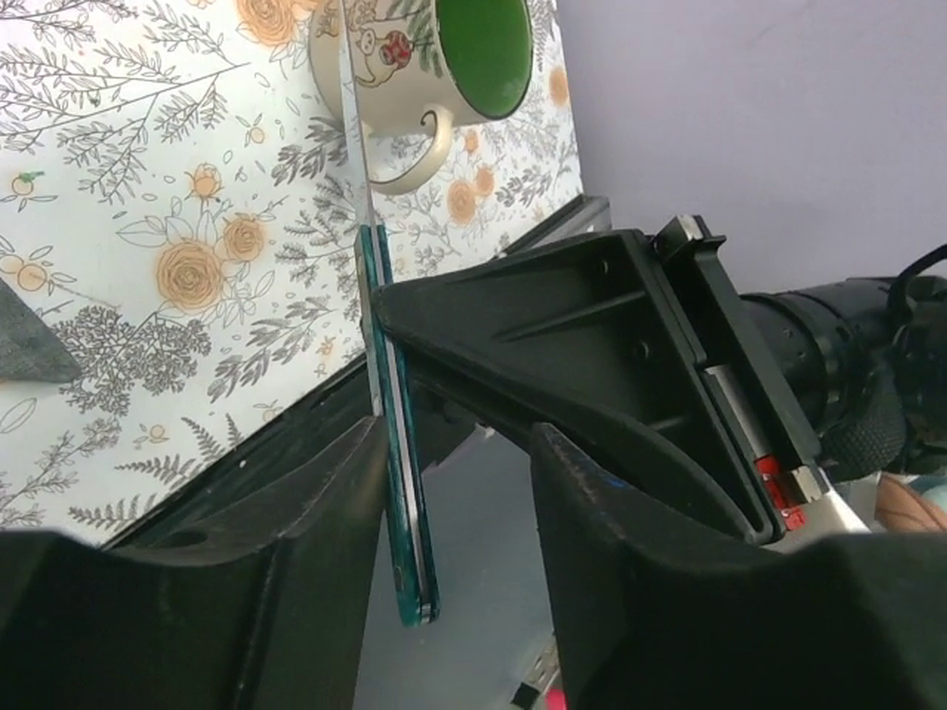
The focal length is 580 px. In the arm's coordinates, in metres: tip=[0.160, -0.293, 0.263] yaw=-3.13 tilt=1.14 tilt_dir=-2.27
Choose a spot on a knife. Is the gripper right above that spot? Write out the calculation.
Knife: at (409, 536)
Where the gripper would land: (408, 421)
Gap right in the image ~ -0.014 m
Gap up in the image ~ -0.024 m
Image right, in the arm's axes = (cos(yaw), sin(yaw)) = (cos(-3.13), sin(-3.13)) = (-1.000, -0.012)
Image up, in the arm's axes = (-sin(yaw), cos(yaw)) = (0.012, -1.000)
Move = gap right * image right + gap up * image up = -0.014 * (-1.000, -0.012) + (-0.024) * (0.012, -1.000) = (0.014, 0.024) m
Goal = tip + move = (0.160, -0.293) + (0.014, 0.024) = (0.174, -0.269) m
Distance to move = sqrt(0.014**2 + 0.024**2) = 0.028 m
Lined up (within 0.02 m)? 0.028 >= 0.02, so no
